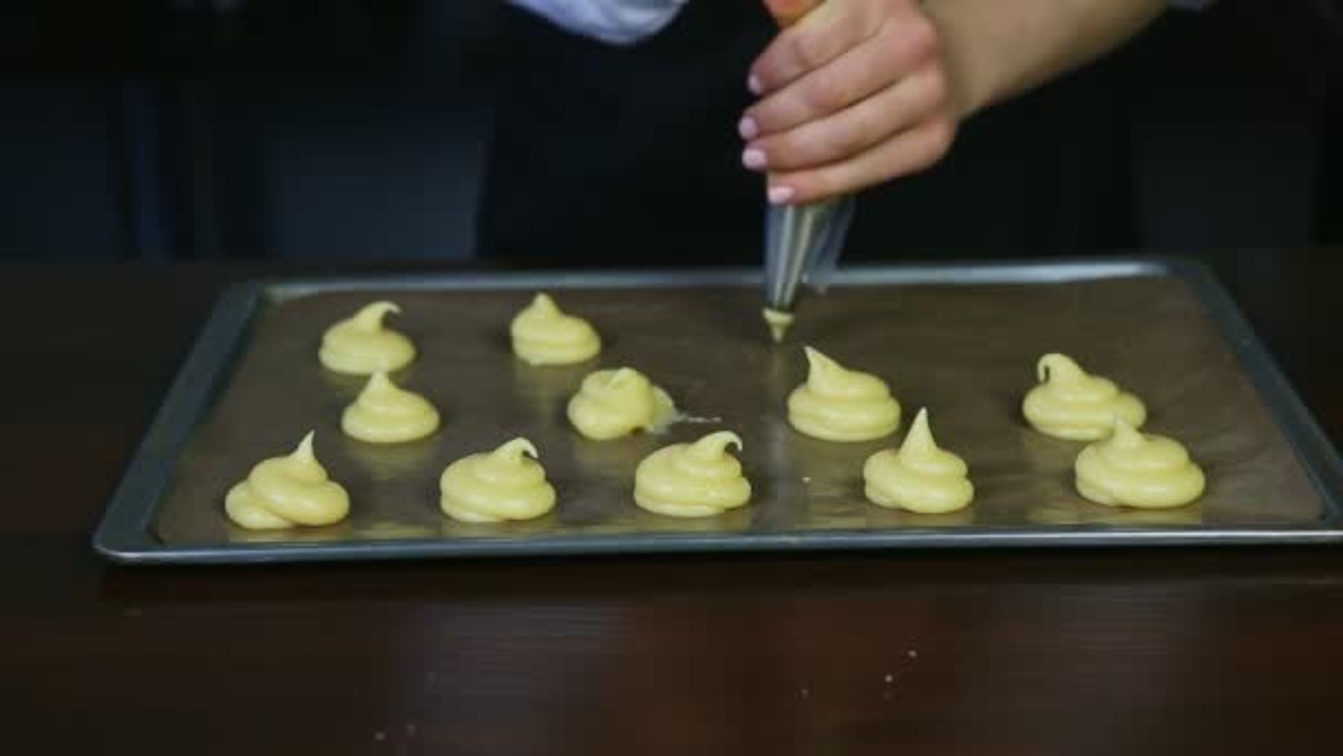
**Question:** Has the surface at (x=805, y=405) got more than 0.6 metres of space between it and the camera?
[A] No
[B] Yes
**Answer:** B

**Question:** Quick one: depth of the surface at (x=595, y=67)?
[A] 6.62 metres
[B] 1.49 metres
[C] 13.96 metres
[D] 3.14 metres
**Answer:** B

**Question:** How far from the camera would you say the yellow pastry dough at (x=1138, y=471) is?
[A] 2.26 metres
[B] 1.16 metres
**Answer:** B

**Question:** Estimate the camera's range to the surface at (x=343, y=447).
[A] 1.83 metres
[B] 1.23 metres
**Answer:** B

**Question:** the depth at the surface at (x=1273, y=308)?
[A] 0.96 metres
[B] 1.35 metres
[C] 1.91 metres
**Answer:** B

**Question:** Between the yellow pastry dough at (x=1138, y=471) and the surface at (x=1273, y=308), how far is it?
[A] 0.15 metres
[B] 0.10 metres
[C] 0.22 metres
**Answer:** C

